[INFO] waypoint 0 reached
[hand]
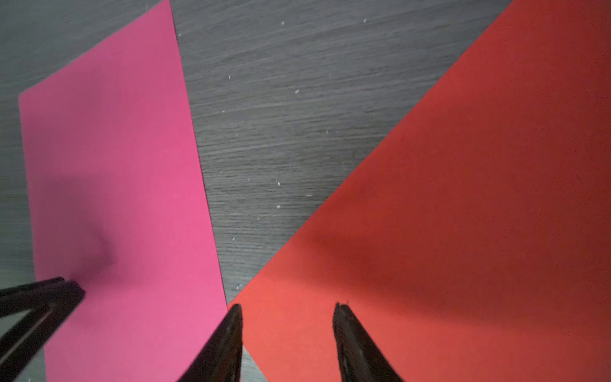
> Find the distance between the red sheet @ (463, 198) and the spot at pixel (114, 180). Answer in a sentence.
A straight line from the red sheet @ (463, 198) to the spot at pixel (114, 180) would be 25.2 centimeters long.
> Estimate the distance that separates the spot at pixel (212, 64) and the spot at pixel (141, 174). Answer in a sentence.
The segment joining the spot at pixel (212, 64) and the spot at pixel (141, 174) has a length of 10.0 centimeters.
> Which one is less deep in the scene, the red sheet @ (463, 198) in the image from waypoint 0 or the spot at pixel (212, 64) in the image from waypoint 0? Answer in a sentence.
When the red sheet @ (463, 198) in the image from waypoint 0 and the spot at pixel (212, 64) in the image from waypoint 0 are compared by distance to the camera, the closer is the red sheet @ (463, 198) in the image from waypoint 0.
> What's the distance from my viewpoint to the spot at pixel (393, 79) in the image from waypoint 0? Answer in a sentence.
Along the camera's viewing axis, the spot at pixel (393, 79) in the image from waypoint 0 is 12.3 centimeters out.
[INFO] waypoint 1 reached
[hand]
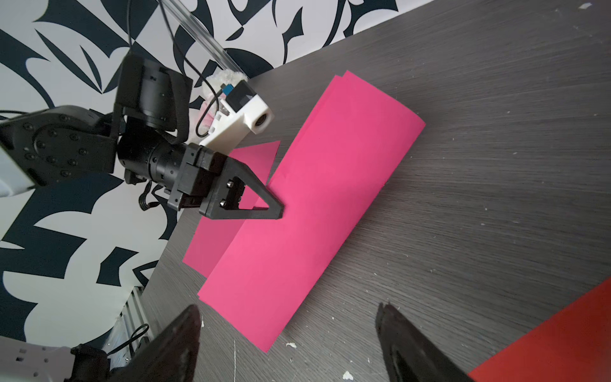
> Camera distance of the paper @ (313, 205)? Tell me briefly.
The depth of the paper @ (313, 205) is 23.1 centimeters.
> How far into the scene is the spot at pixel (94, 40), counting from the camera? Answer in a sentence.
The image puts the spot at pixel (94, 40) at a depth of 52.1 centimeters.
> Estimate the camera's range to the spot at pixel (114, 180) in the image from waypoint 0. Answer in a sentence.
Relative to the camera, the spot at pixel (114, 180) in the image from waypoint 0 sits at a depth of 18.2 centimeters.
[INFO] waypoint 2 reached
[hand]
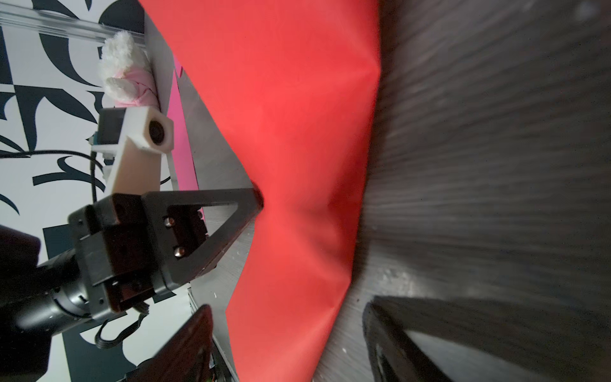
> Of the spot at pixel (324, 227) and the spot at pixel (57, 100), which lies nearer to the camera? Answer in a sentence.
Of the spot at pixel (324, 227) and the spot at pixel (57, 100), the shallower in depth is the spot at pixel (324, 227).
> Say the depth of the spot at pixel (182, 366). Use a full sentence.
The distance from the camera to the spot at pixel (182, 366) comes out to 7.2 centimeters.
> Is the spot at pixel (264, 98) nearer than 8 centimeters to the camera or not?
no
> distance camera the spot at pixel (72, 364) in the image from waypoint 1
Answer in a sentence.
The camera depth at the spot at pixel (72, 364) in the image from waypoint 1 is 31.3 centimeters.
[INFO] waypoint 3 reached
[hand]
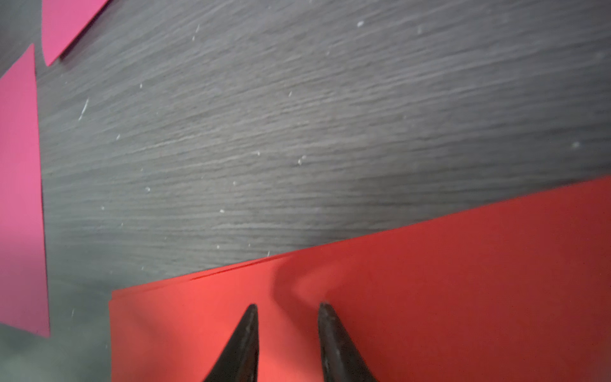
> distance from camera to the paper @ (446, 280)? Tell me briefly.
The paper @ (446, 280) appears at a camera distance of 7.7 centimeters.
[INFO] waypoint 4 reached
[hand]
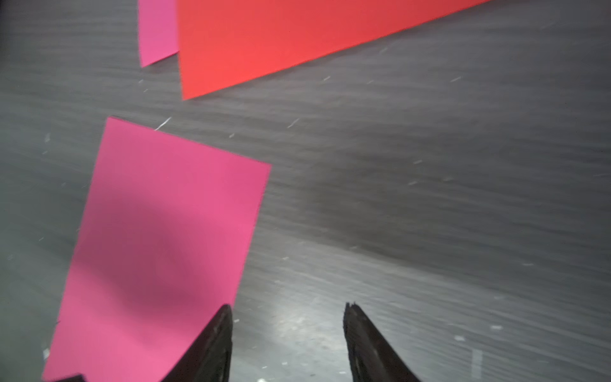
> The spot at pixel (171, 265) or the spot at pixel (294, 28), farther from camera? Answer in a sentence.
Between the spot at pixel (171, 265) and the spot at pixel (294, 28), the one lying at greater depth is the spot at pixel (171, 265).
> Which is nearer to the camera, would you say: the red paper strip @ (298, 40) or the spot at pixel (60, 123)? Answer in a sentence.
Comparing the red paper strip @ (298, 40) and the spot at pixel (60, 123), the smaller distance from the camera belongs to the red paper strip @ (298, 40).
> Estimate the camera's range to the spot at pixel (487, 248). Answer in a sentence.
From the viewpoint of this photo, the spot at pixel (487, 248) is 13.6 centimeters away.
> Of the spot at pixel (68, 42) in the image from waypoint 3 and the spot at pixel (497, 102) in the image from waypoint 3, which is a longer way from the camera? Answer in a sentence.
Of the spot at pixel (68, 42) in the image from waypoint 3 and the spot at pixel (497, 102) in the image from waypoint 3, the more distant from the viewpoint is the spot at pixel (68, 42) in the image from waypoint 3.
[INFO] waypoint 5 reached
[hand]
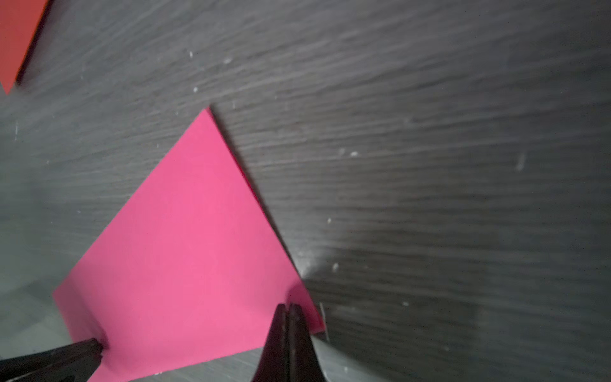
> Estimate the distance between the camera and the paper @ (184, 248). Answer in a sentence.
The range from the camera to the paper @ (184, 248) is 11.8 centimeters.
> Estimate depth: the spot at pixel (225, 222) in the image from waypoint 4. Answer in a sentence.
The spot at pixel (225, 222) in the image from waypoint 4 lies at roughly 19.2 centimeters from the camera.
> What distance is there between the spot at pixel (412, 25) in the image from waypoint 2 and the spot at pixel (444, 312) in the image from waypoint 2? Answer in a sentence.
As the crow flies, the spot at pixel (412, 25) in the image from waypoint 2 to the spot at pixel (444, 312) in the image from waypoint 2 is 8.7 centimeters.
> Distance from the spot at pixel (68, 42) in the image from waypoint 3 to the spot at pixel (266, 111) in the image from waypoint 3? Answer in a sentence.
As the crow flies, the spot at pixel (266, 111) in the image from waypoint 3 to the spot at pixel (68, 42) in the image from waypoint 3 is 21.7 centimeters.
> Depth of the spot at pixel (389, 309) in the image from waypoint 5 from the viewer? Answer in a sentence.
The range from the camera to the spot at pixel (389, 309) in the image from waypoint 5 is 7.9 centimeters.
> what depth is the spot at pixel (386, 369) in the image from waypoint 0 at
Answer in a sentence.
The depth of the spot at pixel (386, 369) in the image from waypoint 0 is 6.2 centimeters.
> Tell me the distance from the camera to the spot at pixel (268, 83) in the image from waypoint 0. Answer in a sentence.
The distance between the lens and the spot at pixel (268, 83) in the image from waypoint 0 is 14.5 centimeters.
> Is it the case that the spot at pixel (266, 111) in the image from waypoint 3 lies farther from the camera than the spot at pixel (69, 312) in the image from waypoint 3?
no
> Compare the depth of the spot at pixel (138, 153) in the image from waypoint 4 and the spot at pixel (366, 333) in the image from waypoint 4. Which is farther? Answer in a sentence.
Measured from the camera, the farther of the spot at pixel (138, 153) in the image from waypoint 4 and the spot at pixel (366, 333) in the image from waypoint 4 is the spot at pixel (138, 153) in the image from waypoint 4.
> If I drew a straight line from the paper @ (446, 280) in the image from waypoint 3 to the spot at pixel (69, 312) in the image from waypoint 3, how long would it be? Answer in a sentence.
The Euclidean distance from the paper @ (446, 280) in the image from waypoint 3 to the spot at pixel (69, 312) in the image from waypoint 3 measures 30.2 centimeters.
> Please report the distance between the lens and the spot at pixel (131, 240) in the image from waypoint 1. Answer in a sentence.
As far as I can tell, the spot at pixel (131, 240) in the image from waypoint 1 is 61.8 centimeters from the camera.
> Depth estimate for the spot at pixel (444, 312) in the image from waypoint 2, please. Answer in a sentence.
The distance from the camera to the spot at pixel (444, 312) in the image from waypoint 2 comes out to 7.3 centimeters.
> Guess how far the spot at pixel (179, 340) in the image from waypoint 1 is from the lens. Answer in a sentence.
The depth of the spot at pixel (179, 340) in the image from waypoint 1 is 7.9 centimeters.
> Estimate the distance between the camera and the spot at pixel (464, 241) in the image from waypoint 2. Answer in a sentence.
The spot at pixel (464, 241) in the image from waypoint 2 sits 6.5 centimeters from the camera.
